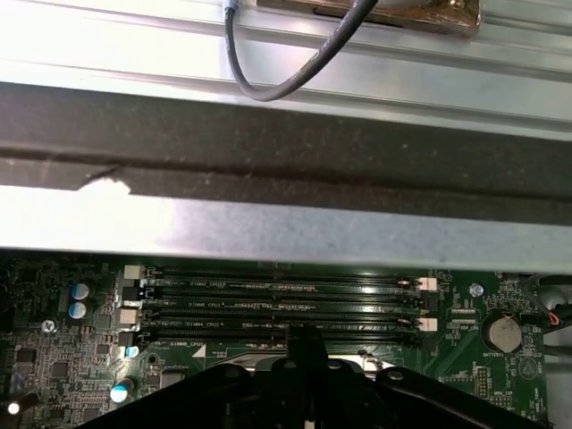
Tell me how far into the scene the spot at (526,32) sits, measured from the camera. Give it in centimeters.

Around 26.8 centimetres.

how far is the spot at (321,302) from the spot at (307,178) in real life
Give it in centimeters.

15.8 centimetres

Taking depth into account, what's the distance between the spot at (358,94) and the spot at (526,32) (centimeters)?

Straight line: 15.0 centimetres.

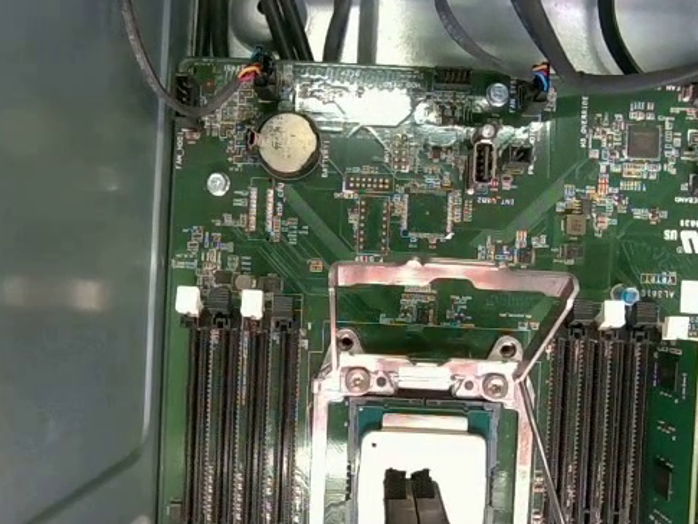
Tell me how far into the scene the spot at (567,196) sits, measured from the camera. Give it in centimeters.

Around 19.8 centimetres.

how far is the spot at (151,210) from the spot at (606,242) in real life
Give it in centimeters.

15.7 centimetres

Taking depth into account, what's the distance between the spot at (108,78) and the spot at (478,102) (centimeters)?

Straight line: 11.8 centimetres.

